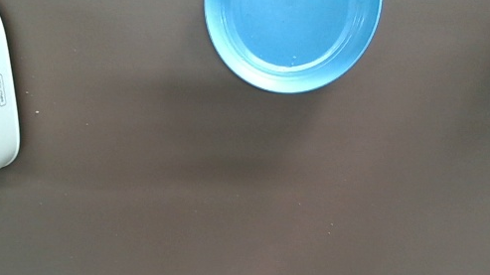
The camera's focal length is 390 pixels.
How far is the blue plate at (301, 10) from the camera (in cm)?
43.7
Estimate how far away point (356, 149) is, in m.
0.525
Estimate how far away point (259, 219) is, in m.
0.572
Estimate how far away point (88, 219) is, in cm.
57.6
